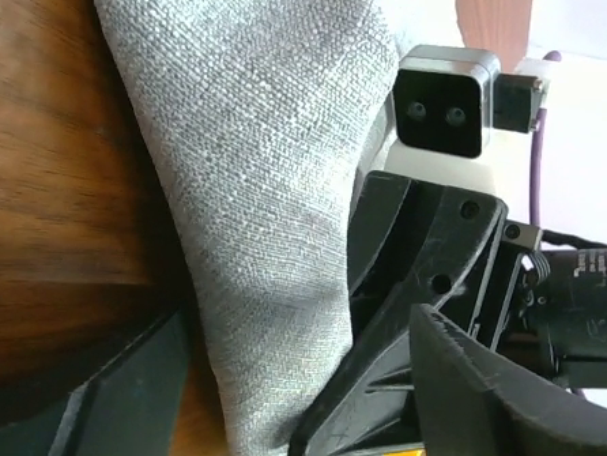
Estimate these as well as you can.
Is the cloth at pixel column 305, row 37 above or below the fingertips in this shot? above
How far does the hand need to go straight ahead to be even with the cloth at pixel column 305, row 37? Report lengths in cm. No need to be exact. 3
